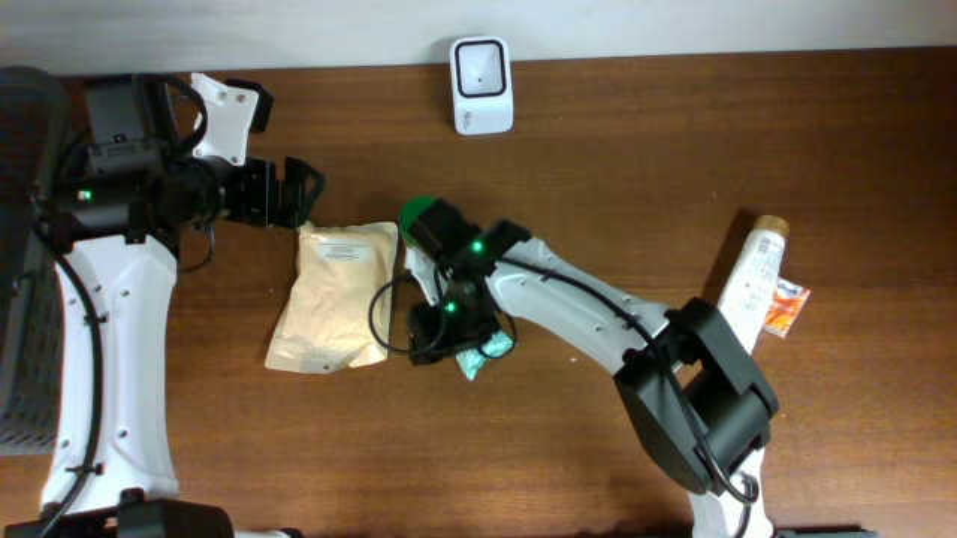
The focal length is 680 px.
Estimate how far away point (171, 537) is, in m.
0.393
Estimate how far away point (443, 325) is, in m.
0.772
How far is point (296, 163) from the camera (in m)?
0.646
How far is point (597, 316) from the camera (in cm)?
53.3
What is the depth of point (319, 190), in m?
0.713
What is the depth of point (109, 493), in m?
0.396
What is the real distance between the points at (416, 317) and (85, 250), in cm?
37.5
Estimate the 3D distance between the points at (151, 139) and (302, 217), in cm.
16.6
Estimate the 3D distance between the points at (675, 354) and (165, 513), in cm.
36.1
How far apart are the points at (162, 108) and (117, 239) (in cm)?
14.1
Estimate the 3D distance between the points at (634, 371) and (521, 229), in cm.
20.3
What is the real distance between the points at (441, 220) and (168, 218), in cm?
28.5
